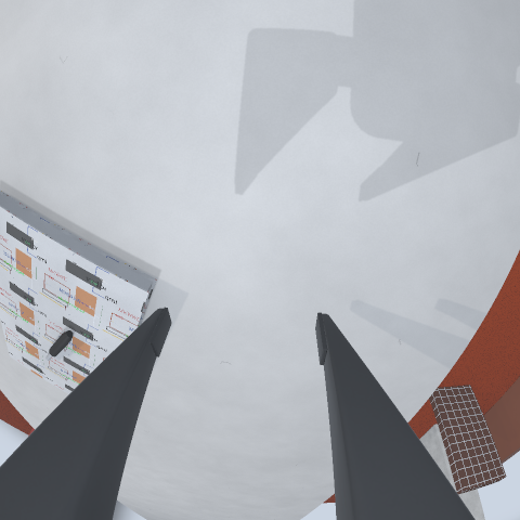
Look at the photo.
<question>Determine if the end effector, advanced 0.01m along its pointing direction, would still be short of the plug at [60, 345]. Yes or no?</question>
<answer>yes</answer>
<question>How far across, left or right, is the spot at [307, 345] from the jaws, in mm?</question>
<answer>right by 31mm</answer>
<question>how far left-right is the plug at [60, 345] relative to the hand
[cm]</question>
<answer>left by 13.5cm</answer>
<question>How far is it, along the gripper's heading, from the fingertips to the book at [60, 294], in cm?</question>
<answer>approx. 4.1cm</answer>
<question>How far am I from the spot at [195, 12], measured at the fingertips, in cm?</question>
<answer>approx. 11.9cm</answer>
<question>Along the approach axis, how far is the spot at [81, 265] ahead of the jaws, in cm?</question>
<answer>approx. 4.1cm</answer>
